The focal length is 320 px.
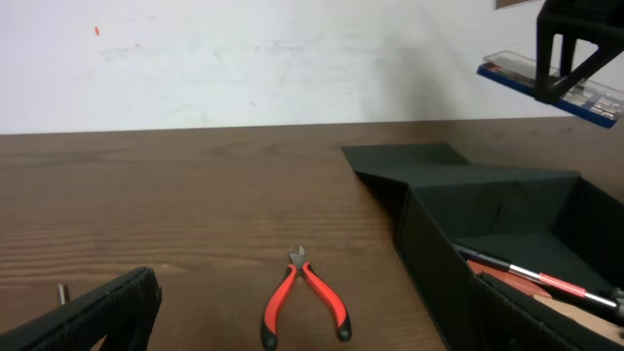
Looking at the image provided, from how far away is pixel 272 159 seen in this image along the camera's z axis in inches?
19.93

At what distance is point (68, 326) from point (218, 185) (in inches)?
15.17

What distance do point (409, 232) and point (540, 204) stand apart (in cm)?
17.4

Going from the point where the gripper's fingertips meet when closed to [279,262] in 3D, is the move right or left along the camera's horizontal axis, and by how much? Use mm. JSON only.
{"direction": "left", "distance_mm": 35}

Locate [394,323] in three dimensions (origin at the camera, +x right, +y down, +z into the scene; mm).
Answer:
(69, 126, 271)

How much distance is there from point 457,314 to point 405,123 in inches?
18.66

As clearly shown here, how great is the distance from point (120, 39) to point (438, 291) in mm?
571

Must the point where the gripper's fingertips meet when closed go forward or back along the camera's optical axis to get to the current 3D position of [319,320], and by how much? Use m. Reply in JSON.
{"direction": "forward", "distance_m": 0.175}

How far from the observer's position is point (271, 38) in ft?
1.754

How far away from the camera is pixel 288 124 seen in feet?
2.050

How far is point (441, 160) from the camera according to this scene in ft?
1.723

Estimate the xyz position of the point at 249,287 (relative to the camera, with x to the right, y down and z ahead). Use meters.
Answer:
(-0.061, 0.104, 0.296)

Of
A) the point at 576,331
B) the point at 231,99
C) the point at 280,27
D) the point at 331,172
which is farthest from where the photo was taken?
the point at 231,99

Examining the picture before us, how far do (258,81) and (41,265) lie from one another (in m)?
0.405

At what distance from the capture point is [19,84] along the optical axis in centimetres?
51.1

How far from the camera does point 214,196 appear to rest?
417 millimetres

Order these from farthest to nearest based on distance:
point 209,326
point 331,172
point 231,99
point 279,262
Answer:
1. point 231,99
2. point 331,172
3. point 279,262
4. point 209,326

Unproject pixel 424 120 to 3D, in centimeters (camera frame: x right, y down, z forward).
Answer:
(23.4, -11.9, 67.2)

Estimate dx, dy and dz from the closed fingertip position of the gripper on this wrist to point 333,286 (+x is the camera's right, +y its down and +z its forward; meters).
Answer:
(0.019, 0.071, 0.206)

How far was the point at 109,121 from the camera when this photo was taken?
564 millimetres

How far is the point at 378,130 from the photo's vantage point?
2.038 feet

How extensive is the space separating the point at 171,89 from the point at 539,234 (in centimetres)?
59.3

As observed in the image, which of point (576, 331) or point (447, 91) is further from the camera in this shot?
point (447, 91)

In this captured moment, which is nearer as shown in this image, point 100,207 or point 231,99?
point 100,207

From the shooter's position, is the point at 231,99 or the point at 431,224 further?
the point at 231,99

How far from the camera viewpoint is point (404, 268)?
1.064ft

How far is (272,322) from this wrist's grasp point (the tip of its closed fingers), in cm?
18.8
